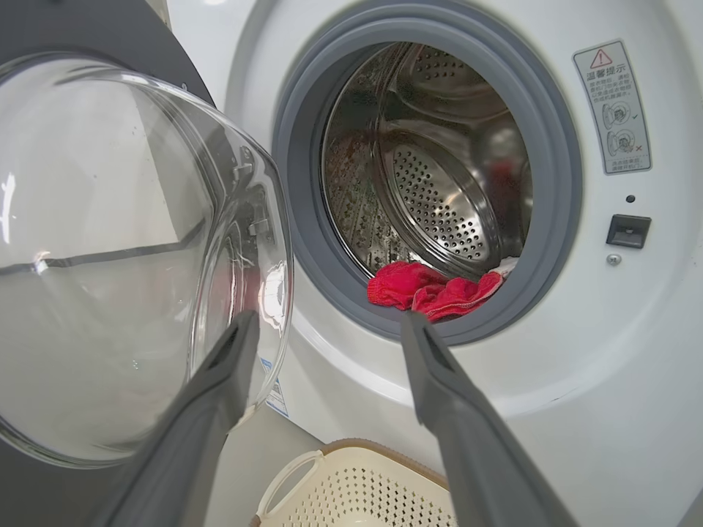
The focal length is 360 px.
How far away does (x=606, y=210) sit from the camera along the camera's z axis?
0.264 meters

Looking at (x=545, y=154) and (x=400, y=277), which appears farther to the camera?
(x=400, y=277)

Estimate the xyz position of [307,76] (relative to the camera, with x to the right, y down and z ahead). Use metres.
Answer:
(-0.046, -0.191, 0.359)

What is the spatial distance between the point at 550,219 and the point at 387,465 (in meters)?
0.361

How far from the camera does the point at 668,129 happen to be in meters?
0.226

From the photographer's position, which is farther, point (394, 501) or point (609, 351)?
point (394, 501)

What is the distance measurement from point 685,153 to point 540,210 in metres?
0.087

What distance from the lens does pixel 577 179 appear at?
0.265 metres

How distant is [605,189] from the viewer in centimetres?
26.0

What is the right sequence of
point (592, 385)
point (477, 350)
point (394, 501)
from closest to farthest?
point (592, 385) < point (477, 350) < point (394, 501)

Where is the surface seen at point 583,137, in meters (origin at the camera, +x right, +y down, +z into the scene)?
(0.156, -0.085, 0.255)

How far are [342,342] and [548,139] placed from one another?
1.117ft

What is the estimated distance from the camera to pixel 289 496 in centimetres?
42.6

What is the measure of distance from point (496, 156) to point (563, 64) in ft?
1.307

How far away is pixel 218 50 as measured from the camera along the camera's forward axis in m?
0.399

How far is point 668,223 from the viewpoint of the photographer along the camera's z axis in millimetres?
245

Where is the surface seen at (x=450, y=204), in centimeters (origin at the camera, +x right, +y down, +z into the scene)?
(18.8, -11.4, 71.6)

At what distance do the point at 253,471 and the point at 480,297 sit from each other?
1.577 ft

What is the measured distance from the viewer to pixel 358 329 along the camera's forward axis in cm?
47.3

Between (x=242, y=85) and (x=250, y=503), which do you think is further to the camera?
(x=250, y=503)

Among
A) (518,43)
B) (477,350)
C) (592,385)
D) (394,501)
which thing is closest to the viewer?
(518,43)

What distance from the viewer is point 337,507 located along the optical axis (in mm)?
491

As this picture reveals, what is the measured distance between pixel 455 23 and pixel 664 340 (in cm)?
26.8
